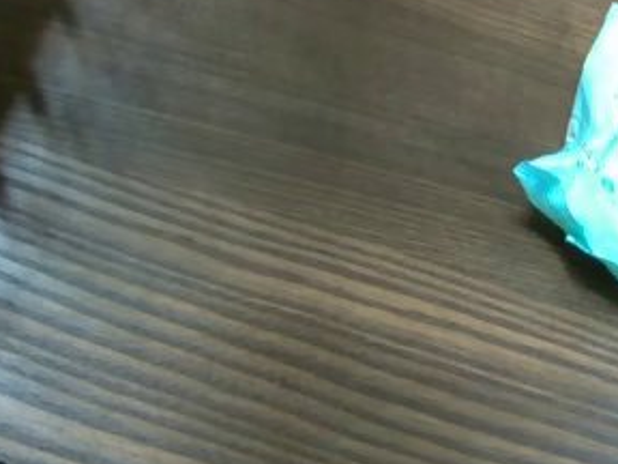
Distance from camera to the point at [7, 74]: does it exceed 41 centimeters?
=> nope
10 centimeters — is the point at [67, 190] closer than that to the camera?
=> nope
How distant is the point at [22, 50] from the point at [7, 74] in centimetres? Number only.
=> 1.1
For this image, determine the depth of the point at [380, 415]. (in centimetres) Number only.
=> 23.1
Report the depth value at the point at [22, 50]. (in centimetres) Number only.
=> 27.0
